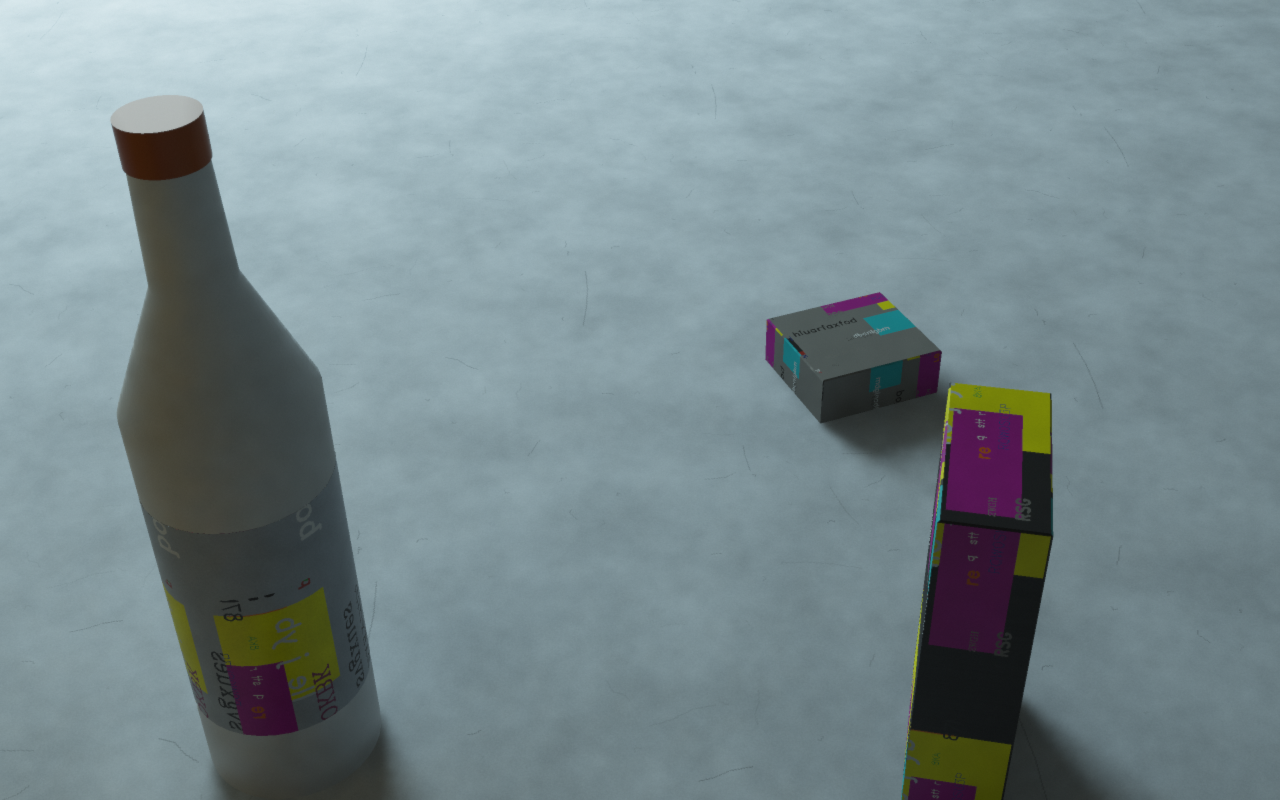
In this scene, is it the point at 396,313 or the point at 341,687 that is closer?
the point at 341,687

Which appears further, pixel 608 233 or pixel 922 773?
pixel 608 233

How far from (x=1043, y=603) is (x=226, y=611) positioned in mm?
390

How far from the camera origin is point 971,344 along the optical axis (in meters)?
0.911

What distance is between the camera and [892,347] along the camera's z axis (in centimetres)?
85.5

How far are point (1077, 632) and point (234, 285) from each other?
1.399 feet

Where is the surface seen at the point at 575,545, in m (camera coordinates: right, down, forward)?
(-0.033, 0.075, 0.765)

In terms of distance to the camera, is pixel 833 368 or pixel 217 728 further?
pixel 833 368

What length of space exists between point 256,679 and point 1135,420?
51.5 centimetres

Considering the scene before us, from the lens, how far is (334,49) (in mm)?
1313

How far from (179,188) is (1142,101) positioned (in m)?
0.914

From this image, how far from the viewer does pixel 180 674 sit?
0.696 metres

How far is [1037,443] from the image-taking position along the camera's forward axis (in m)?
0.562

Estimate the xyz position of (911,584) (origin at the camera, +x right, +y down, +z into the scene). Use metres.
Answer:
(0.135, 0.092, 0.737)

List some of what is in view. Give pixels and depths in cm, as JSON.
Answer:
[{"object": "box", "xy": [980, 592], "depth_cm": 54.1}]

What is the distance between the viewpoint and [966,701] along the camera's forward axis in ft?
1.884

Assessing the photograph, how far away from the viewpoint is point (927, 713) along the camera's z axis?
0.583 meters

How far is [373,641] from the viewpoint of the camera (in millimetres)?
711
